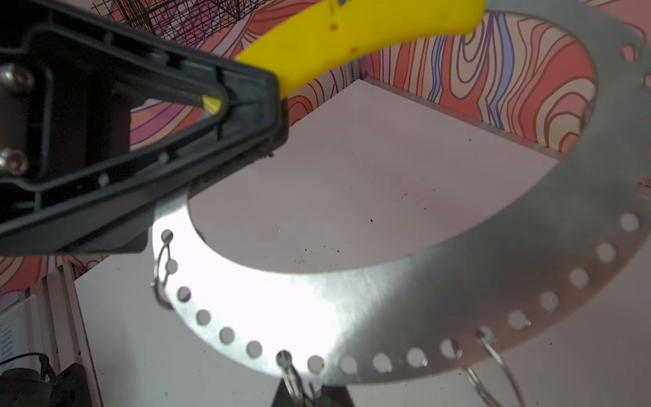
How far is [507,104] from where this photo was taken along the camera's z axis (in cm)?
59.0

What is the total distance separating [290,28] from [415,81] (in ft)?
2.255

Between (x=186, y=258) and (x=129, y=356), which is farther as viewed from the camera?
(x=129, y=356)

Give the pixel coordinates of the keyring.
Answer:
[496, 369]

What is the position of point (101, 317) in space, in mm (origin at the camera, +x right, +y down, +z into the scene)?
(-351, 166, 487)

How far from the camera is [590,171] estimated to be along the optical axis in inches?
3.12

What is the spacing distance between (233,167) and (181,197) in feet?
0.055

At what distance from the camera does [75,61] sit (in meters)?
0.090

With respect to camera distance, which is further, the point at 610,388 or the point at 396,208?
the point at 396,208

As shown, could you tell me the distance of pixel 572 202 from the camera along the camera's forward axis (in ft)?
0.259

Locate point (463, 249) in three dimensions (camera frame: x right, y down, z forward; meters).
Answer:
(0.033, 0.010, 0.081)

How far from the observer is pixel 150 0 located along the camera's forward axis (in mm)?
473

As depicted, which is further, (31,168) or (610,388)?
(610,388)

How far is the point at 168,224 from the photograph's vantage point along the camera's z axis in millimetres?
91

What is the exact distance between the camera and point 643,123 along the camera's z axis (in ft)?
0.258

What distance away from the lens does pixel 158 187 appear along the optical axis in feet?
0.277

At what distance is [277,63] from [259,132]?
0.067 feet
